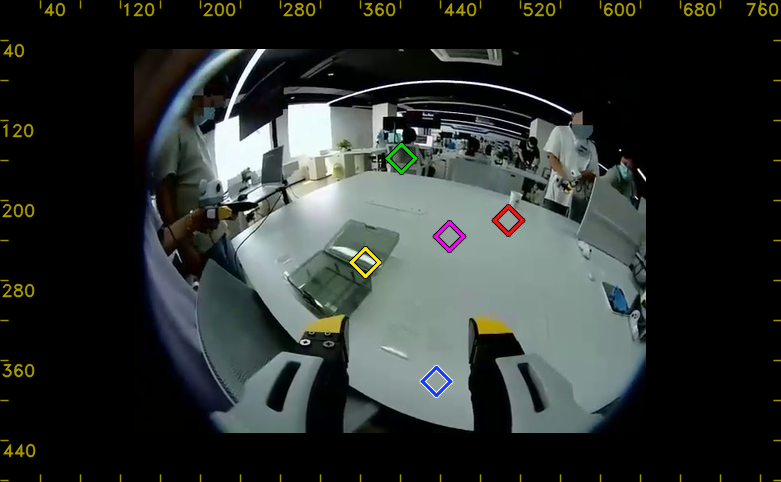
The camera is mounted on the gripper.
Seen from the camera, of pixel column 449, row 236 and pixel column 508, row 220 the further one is pixel column 508, row 220.
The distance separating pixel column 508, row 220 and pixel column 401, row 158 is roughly 1.822 m.
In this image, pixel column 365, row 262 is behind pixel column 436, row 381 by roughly 0.171 m.
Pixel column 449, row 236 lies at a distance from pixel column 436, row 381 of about 0.420 m.
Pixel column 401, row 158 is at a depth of 2.052 m.
